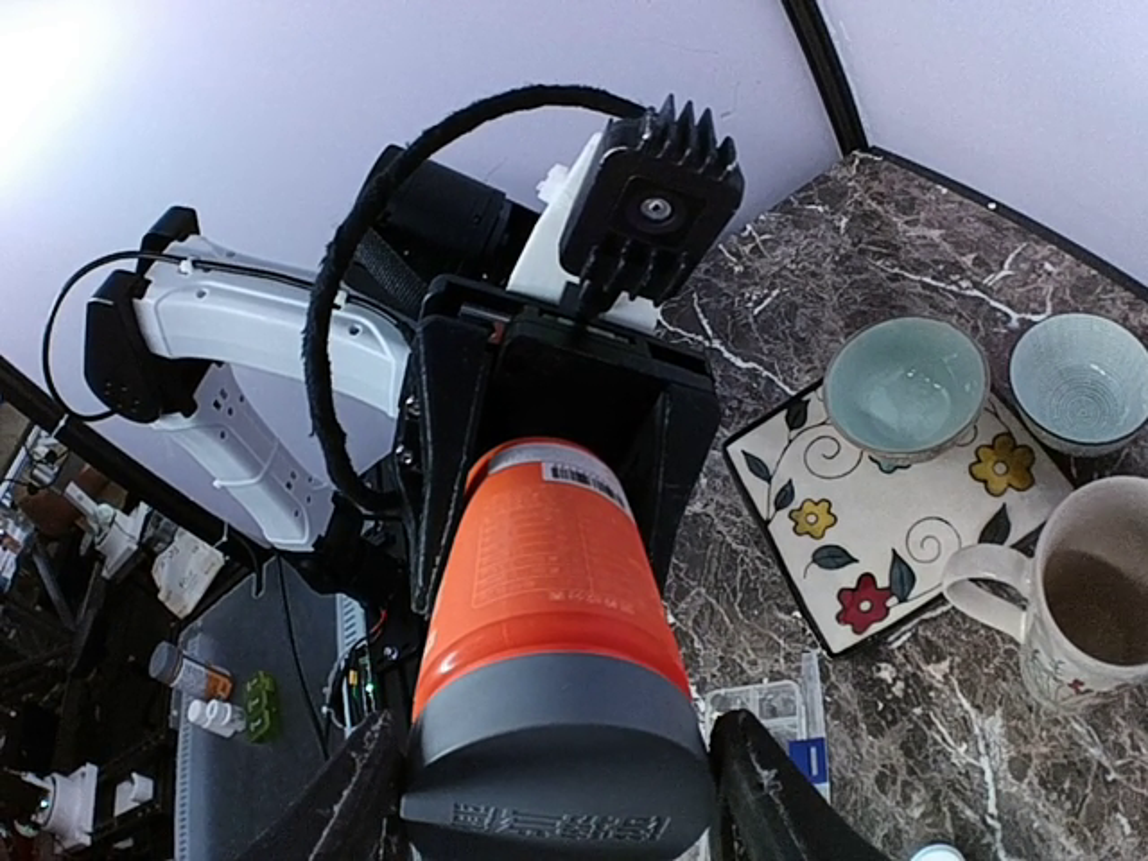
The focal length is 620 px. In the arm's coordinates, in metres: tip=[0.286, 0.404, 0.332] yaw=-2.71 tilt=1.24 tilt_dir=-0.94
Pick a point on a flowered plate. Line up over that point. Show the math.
Flowered plate: at (863, 530)
Where the gripper would land: (559, 743)
Offset right in the image ~ 0.066 m
Offset up in the image ~ 0.190 m
Image right, in the arm's axes = (cos(yaw), sin(yaw)) = (cos(-2.71), sin(-2.71)) = (-0.908, -0.418)
Image up, in the arm's axes = (-sin(yaw), cos(yaw)) = (0.418, -0.908)
Move = offset right * image right + offset up * image up = 0.066 * (-0.908, -0.418) + 0.190 * (0.418, -0.908) = (0.019, -0.200) m
Goal = tip + move = (0.286, 0.404) + (0.019, -0.200) = (0.305, 0.204) m
Distance to move = sqrt(0.019**2 + (-0.200)**2) = 0.201 m
Already lined up (within 0.02 m)? 0.201 >= 0.02, so no
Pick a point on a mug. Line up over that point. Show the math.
Mug: at (1069, 671)
Where the gripper would land: (559, 743)
Offset right in the image ~ 0.139 m
Offset up in the image ~ 0.026 m
Image right, in the arm's axes = (cos(yaw), sin(yaw)) = (cos(-2.71), sin(-2.71)) = (-0.908, -0.418)
Image up, in the arm's axes = (-sin(yaw), cos(yaw)) = (0.418, -0.908)
Move = offset right * image right + offset up * image up = 0.139 * (-0.908, -0.418) + 0.026 * (0.418, -0.908) = (-0.115, -0.082) m
Goal = tip + move = (0.286, 0.404) + (-0.115, -0.082) = (0.171, 0.322) m
Distance to move = sqrt((-0.115)**2 + (-0.082)**2) = 0.141 m
Already lined up (within 0.02 m)? 0.141 >= 0.02, so no
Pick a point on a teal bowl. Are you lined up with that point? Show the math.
Teal bowl: at (906, 384)
Where the gripper would land: (559, 743)
Offset right in the image ~ 0.134 m
Offset up in the image ~ 0.272 m
Image right, in the arm's axes = (cos(yaw), sin(yaw)) = (cos(-2.71), sin(-2.71)) = (-0.908, -0.418)
Image up, in the arm's axes = (-sin(yaw), cos(yaw)) = (0.418, -0.908)
Move = offset right * image right + offset up * image up = 0.134 * (-0.908, -0.418) + 0.272 * (0.418, -0.908) = (-0.008, -0.303) m
Goal = tip + move = (0.286, 0.404) + (-0.008, -0.303) = (0.278, 0.101) m
Distance to move = sqrt((-0.008)**2 + (-0.303)**2) = 0.303 m
Lined up (within 0.02 m)? 0.303 >= 0.02, so no
